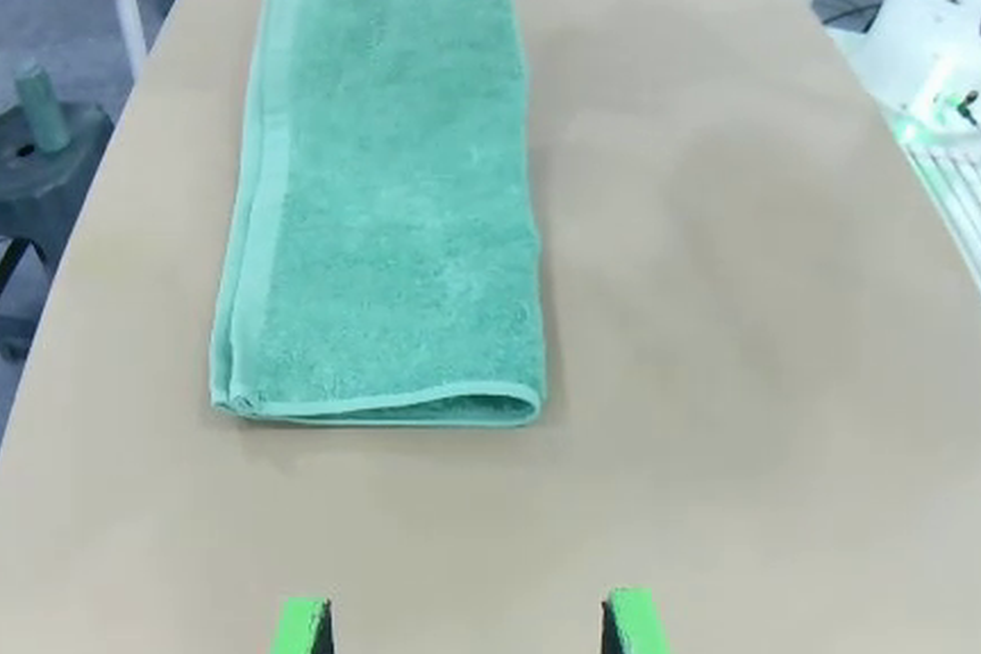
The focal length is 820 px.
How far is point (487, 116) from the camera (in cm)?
51.2
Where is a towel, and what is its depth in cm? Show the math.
Location: (384, 175)
Edge pixels: (237, 185), (527, 185)
Apparent size = 527 − 237 = 290 px
True size ≈ 18.1 cm
Distance from the camera = focal length × true size / apparent size = 820 × 18.1 / 290 = 51.2 cm
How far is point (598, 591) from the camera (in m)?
0.361
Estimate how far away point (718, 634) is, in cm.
35.1
